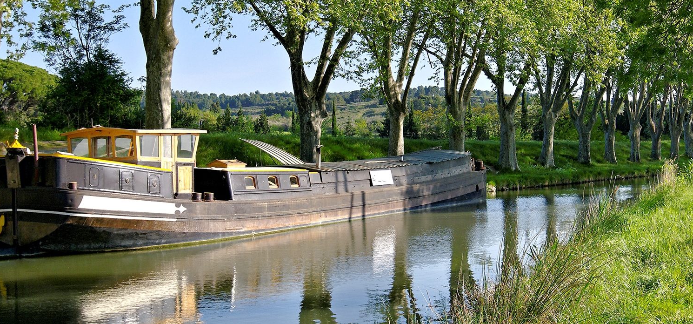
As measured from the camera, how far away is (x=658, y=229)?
1089 centimetres

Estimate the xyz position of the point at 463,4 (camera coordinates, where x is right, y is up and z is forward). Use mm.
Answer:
(4388, 5911, 24615)

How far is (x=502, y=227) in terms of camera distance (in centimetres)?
1716

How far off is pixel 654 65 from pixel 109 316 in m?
12.2

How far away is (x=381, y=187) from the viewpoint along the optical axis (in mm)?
21713

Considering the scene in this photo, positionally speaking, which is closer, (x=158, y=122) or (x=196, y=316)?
(x=196, y=316)

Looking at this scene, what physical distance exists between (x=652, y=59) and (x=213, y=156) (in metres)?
18.9

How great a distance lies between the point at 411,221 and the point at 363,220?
5.50ft

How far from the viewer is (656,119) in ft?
162

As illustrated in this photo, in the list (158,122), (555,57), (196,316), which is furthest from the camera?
(555,57)

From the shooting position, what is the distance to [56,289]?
10.9 metres

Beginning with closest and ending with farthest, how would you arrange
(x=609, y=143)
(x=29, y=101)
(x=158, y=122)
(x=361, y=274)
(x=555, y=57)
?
(x=361, y=274)
(x=158, y=122)
(x=555, y=57)
(x=609, y=143)
(x=29, y=101)

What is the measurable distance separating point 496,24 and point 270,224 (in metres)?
12.6

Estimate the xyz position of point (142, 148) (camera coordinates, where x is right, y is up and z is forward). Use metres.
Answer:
(-4.83, 0.31, 15.38)

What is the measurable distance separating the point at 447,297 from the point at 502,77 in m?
21.7

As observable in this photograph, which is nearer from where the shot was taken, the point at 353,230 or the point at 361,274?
the point at 361,274

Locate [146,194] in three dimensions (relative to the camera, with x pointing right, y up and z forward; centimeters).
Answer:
(-450, -74, 1464)

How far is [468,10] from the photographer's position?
2473 centimetres

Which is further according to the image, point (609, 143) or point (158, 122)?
point (609, 143)

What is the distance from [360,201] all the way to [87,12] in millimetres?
21414

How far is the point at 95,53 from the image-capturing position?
105 feet

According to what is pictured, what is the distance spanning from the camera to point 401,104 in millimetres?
26365

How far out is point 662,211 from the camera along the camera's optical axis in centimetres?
1252
